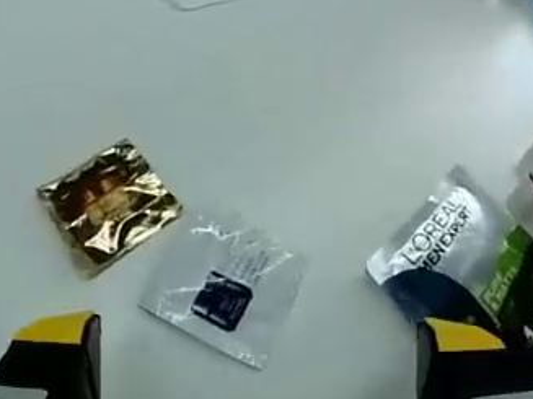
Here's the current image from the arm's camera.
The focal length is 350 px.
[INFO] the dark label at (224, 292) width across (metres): 0.022
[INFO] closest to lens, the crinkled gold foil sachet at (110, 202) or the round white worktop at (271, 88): crinkled gold foil sachet
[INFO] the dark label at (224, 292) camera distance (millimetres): 151
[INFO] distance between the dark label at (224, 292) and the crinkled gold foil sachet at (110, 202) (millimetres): 76
